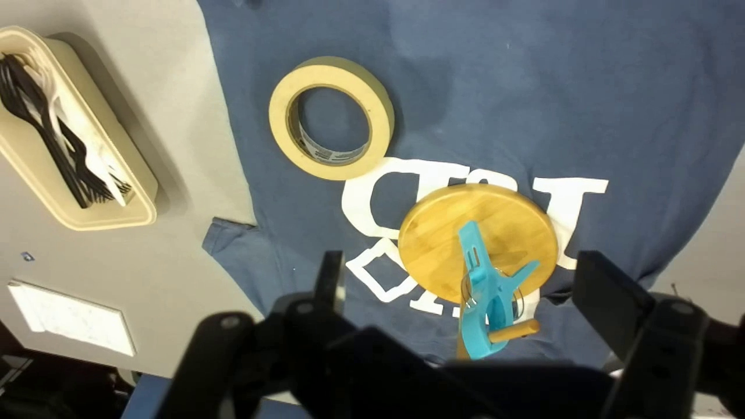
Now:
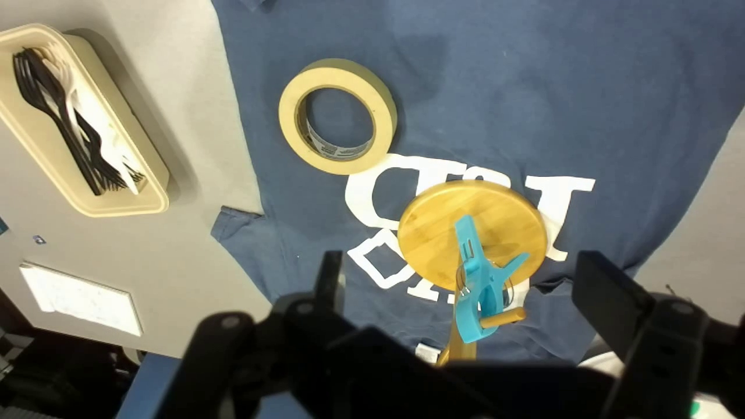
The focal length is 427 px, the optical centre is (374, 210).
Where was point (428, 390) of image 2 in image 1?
on the gripper
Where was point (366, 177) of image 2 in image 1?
[363, 183]
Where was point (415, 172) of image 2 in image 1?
[415, 176]
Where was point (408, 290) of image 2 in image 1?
[411, 303]
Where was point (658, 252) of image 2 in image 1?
[678, 258]
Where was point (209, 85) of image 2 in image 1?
[197, 89]
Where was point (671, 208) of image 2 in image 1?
[691, 209]
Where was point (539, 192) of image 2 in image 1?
[548, 195]
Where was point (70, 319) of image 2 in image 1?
[61, 339]
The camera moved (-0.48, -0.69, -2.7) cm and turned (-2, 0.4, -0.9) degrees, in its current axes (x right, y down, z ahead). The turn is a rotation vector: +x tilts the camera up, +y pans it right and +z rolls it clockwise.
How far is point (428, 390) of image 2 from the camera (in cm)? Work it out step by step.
In image 1: it moves with the camera, so can't triangulate
Estimated depth ≈ 7.9 cm
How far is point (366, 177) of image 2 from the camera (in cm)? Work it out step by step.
In image 1: (363, 183)
Lens distortion: small
Without the rotation = (363, 183) rotated by (2, -0.4, 0.9) degrees = (361, 168)
Parallax in y = 168 − 177 = -9 px, too small to triangulate
Estimated depth ≈ 46.6 cm
